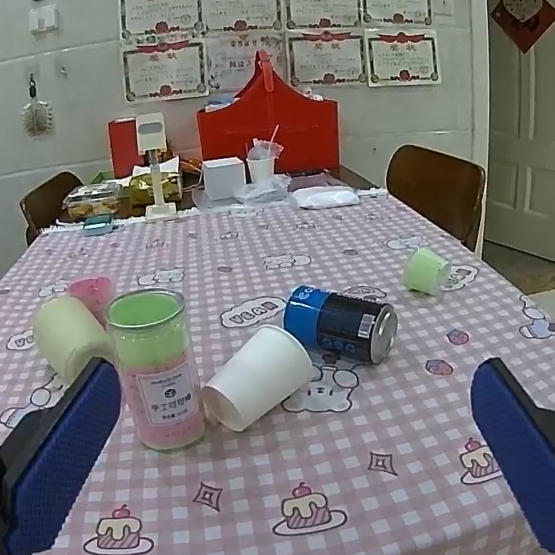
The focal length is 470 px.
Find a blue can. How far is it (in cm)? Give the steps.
Position in the image: (340, 326)
Edges: (283, 314), (395, 339)
Span in the image = sqrt((395 - 283)^2 + (339 - 314)^2) = 115 px
True span ≈ 12.3 cm
Distance from the camera = focal length * true span / span in the image = 470 * 12.3 / 115 = 50.3 cm
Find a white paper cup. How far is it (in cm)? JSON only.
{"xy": [260, 377], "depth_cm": 39.9}
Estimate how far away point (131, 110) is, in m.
1.44
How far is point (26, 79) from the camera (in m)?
1.33
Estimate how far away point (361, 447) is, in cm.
37.2
